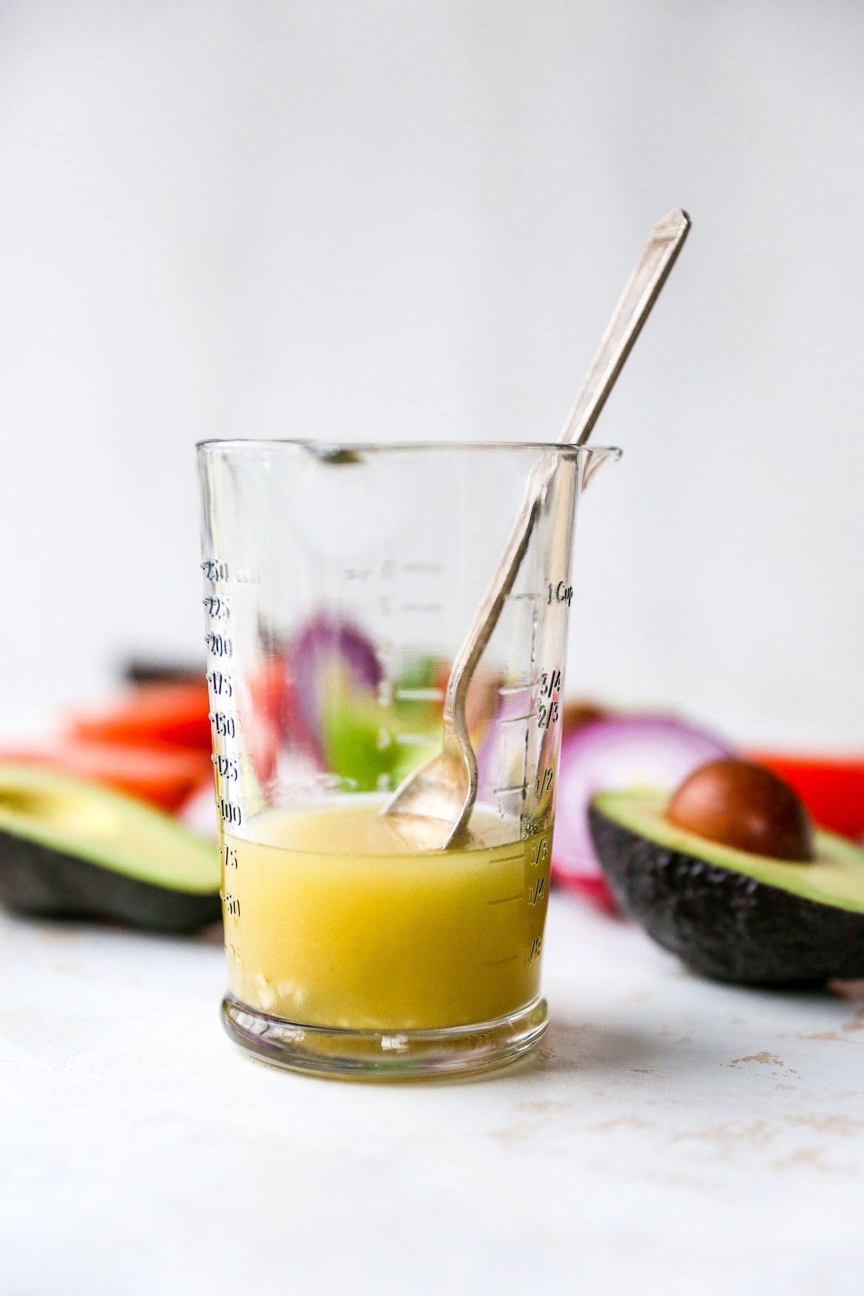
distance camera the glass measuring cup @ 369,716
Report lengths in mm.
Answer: About 433 millimetres
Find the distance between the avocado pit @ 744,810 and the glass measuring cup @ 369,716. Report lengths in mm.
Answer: About 83 millimetres
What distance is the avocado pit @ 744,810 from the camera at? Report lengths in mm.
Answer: About 452 millimetres
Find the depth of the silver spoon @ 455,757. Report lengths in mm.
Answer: About 415 millimetres
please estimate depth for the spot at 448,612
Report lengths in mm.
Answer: About 403 millimetres
